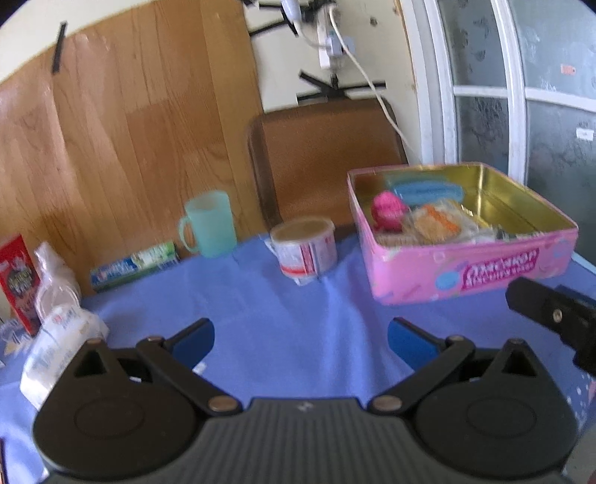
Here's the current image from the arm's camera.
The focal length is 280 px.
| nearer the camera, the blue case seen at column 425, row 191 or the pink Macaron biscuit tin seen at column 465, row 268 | The pink Macaron biscuit tin |
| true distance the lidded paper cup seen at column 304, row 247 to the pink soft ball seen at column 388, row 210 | 143 mm |
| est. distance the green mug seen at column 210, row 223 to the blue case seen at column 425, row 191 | 388 mm |
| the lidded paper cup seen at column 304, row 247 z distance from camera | 331 mm |
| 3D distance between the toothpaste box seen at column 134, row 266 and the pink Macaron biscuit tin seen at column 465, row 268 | 511 mm |
